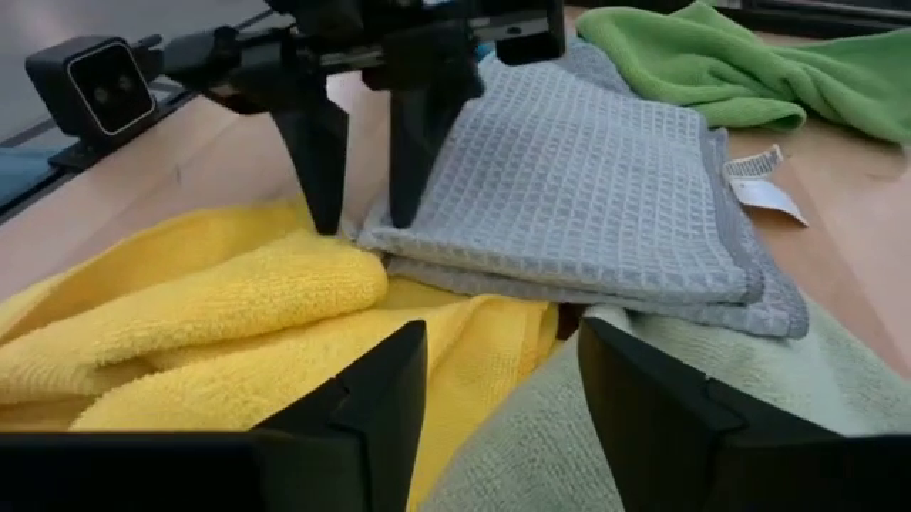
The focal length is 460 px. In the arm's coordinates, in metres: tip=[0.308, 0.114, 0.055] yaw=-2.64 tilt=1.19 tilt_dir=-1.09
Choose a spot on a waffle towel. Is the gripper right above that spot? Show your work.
Waffle towel: at (530, 464)
Going straight down, the gripper lands at: (487, 417)
Error right in the picture ~ 0.011 m
Error up in the picture ~ -0.014 m
Picture right, in the arm's axes = (cos(yaw), sin(yaw)) = (cos(-2.64), sin(-2.64)) = (-0.877, -0.481)
Picture up, in the arm's axes = (-sin(yaw), cos(yaw)) = (0.481, -0.877)
Move = error right * picture right + error up * picture up = 0.011 * (-0.877, -0.481) + (-0.014) * (0.481, -0.877) = (-0.016, 0.007) m
New position = tip + move = (0.308, 0.114) + (-0.016, 0.007) = (0.292, 0.121) m
Distance to move = sqrt((-0.016)**2 + 0.007**2) = 0.017 m
Lined up (within 0.02 m)? 0.017 < 0.02, so yes
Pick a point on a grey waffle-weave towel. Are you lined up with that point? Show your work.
Grey waffle-weave towel: at (580, 211)
Going straight down, the gripper lands at: (487, 417)
Error right in the picture ~ 0.045 m
Error up in the picture ~ 0.096 m
Picture right, in the arm's axes = (cos(yaw), sin(yaw)) = (cos(-2.64), sin(-2.64)) = (-0.877, -0.481)
Picture up, in the arm's axes = (-sin(yaw), cos(yaw)) = (0.481, -0.877)
Move = error right * picture right + error up * picture up = 0.045 * (-0.877, -0.481) + 0.096 * (0.481, -0.877) = (0.007, -0.106) m
New position = tip + move = (0.308, 0.114) + (0.007, -0.106) = (0.315, 0.008) m
Distance to move = sqrt(0.007**2 + (-0.106)**2) = 0.106 m
Lined up (within 0.02 m)? 0.106 >= 0.02, so no
